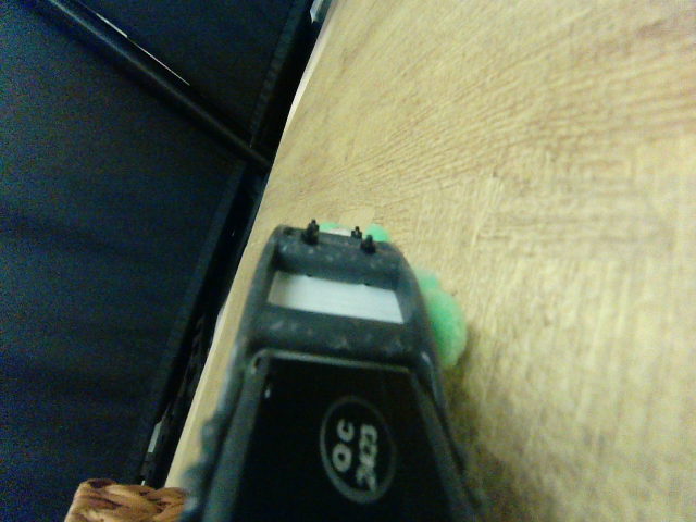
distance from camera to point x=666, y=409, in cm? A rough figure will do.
~4 cm.

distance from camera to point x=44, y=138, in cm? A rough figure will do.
~46 cm.

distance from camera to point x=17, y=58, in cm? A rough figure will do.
~44 cm.

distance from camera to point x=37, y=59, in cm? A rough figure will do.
~45 cm.

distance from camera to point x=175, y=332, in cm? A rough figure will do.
~53 cm.

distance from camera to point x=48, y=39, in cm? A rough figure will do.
~45 cm.

